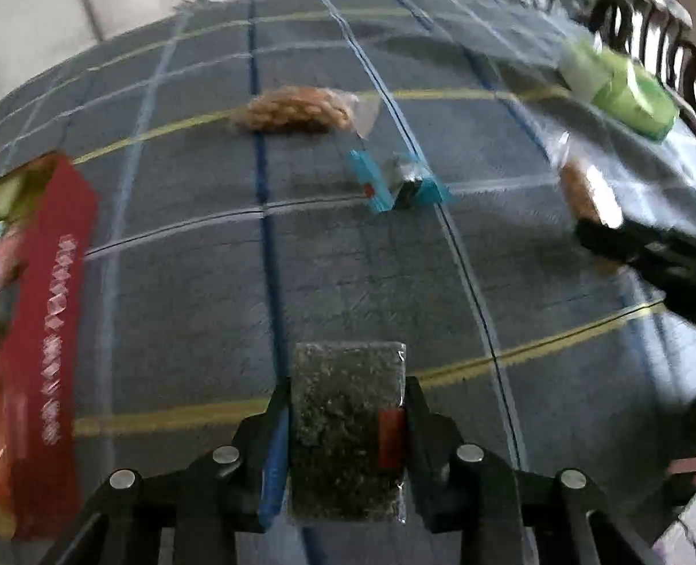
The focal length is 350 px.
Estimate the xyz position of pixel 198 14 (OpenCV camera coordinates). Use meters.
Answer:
(-0.219, -0.399, 0.375)

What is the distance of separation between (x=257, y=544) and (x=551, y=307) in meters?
0.192

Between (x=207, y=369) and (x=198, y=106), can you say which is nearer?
(x=207, y=369)

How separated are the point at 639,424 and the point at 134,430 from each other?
0.278m

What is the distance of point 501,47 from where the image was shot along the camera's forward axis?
329 millimetres

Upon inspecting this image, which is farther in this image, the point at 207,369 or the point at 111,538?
the point at 207,369

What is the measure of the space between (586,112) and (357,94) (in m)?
0.220

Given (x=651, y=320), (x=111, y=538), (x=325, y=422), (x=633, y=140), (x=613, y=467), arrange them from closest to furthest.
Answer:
1. (x=111, y=538)
2. (x=325, y=422)
3. (x=613, y=467)
4. (x=651, y=320)
5. (x=633, y=140)

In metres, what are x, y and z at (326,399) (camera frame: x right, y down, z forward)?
(-0.006, 0.034, 0.099)

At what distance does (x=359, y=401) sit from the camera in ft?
0.325

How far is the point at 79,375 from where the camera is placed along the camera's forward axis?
0.151m

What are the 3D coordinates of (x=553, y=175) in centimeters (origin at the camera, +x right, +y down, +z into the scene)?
(15.2, -8.1, 22.3)

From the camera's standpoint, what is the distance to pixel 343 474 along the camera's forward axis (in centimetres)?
9.3

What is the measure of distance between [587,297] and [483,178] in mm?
102

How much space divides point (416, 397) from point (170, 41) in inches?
18.81

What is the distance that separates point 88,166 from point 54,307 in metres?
0.145

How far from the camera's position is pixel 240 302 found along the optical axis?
0.173 m

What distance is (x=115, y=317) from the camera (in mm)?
167

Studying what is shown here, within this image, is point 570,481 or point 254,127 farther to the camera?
point 254,127

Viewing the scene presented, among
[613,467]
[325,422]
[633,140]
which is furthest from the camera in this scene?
[633,140]

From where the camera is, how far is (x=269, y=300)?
174 millimetres

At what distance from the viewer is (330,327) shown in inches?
6.64

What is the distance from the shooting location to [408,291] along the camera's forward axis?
7.03 inches
